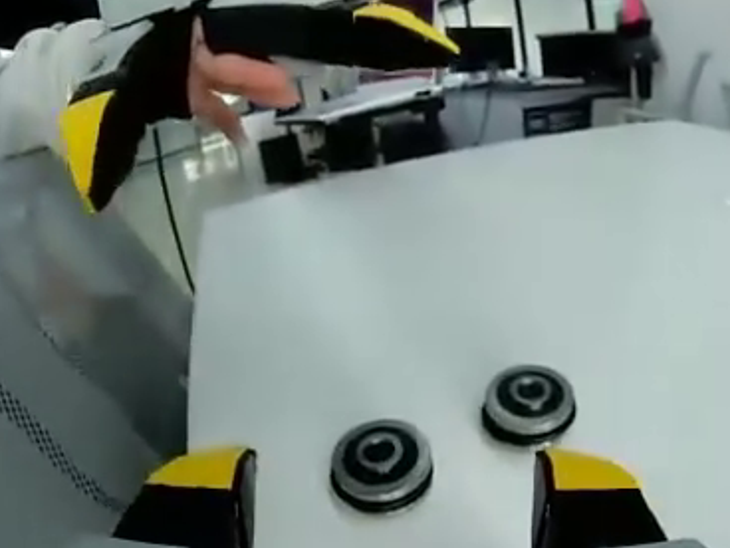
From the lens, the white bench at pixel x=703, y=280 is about twenty-four centimetres away.
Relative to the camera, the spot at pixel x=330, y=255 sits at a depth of thirty-nine centimetres.
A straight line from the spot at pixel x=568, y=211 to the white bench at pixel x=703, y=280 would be eighteen centimetres long.
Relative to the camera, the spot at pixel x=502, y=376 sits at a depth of nineteen centimetres.
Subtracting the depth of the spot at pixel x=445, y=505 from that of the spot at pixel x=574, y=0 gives two hundred thirty-six centimetres.
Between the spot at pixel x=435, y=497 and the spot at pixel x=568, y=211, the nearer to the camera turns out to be the spot at pixel x=435, y=497.
